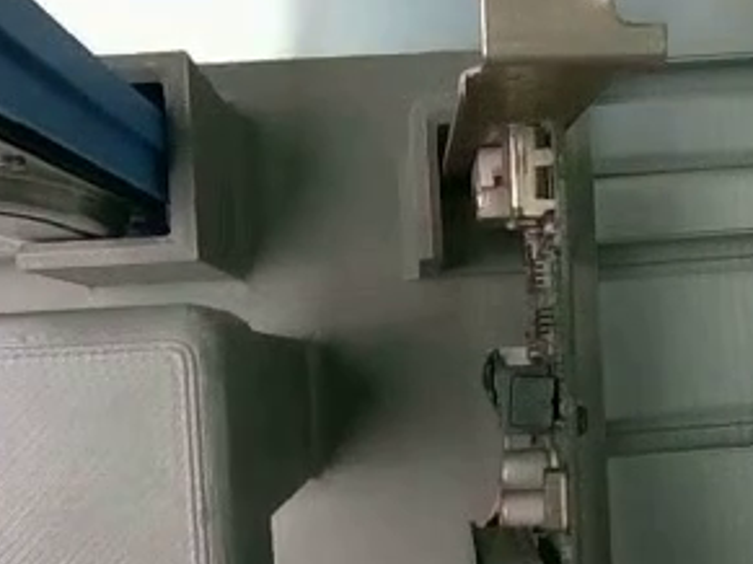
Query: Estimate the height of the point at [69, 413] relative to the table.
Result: 14 centimetres.
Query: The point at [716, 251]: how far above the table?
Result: 0 centimetres.
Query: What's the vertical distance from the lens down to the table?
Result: 23 centimetres.
